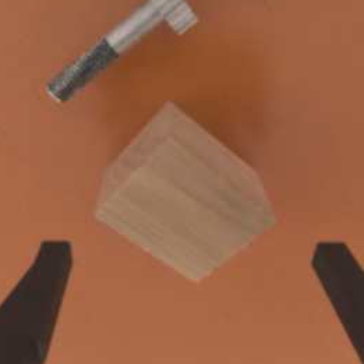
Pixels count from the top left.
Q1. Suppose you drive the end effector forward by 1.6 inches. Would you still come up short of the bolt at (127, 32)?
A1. no

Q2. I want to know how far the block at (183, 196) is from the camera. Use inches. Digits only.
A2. 4.0

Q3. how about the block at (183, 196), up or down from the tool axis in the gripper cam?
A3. up

